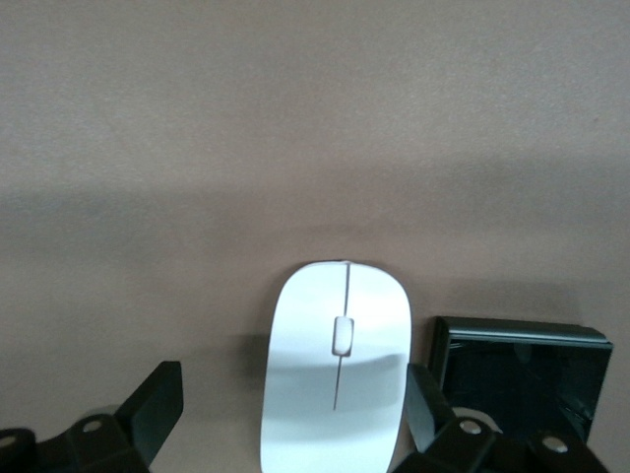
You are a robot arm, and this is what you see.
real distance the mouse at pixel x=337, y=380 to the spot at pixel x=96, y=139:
0.14 m
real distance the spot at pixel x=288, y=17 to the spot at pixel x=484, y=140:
0.09 m
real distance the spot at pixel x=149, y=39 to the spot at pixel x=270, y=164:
0.07 m
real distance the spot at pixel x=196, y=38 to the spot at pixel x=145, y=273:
0.10 m
